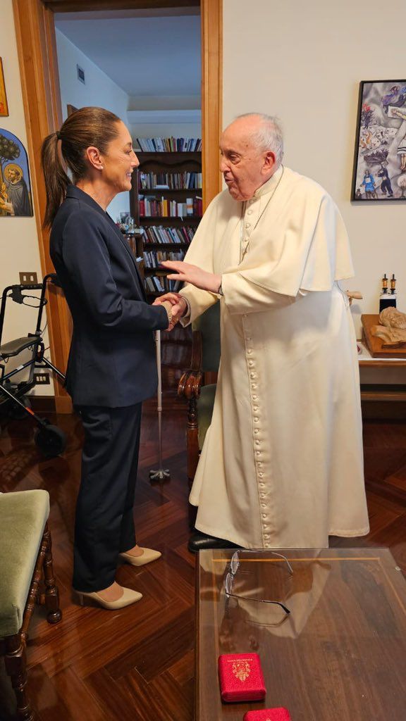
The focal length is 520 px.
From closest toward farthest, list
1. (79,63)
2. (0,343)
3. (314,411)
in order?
(314,411) → (0,343) → (79,63)

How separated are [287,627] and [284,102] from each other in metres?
2.83

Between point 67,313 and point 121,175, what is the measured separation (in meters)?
2.05

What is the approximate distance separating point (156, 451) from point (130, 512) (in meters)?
1.07

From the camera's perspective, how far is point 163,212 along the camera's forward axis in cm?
785

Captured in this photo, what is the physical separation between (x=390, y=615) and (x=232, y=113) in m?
2.78

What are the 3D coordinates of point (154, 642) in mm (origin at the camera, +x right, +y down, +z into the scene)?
(-169, 972, 1782)

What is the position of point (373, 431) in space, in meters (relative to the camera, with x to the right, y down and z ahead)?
(1.14, 0.47, 3.46)

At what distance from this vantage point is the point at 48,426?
3.07m

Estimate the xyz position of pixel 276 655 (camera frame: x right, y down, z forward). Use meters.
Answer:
(0.17, 0.70, 1.22)

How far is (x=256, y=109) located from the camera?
10.1ft

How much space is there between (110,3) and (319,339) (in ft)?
8.55

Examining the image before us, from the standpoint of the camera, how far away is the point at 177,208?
7.82m

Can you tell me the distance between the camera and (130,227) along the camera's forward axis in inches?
281

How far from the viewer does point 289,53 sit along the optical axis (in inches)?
118

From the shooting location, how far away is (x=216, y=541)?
2227 millimetres

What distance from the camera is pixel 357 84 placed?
3.02m

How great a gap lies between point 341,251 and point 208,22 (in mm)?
1894

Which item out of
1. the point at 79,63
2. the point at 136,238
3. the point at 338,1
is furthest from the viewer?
the point at 136,238

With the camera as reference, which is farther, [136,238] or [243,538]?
[136,238]

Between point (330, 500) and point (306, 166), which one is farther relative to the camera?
point (306, 166)

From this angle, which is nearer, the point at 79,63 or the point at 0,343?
the point at 0,343

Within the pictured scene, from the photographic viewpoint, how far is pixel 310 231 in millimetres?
1736
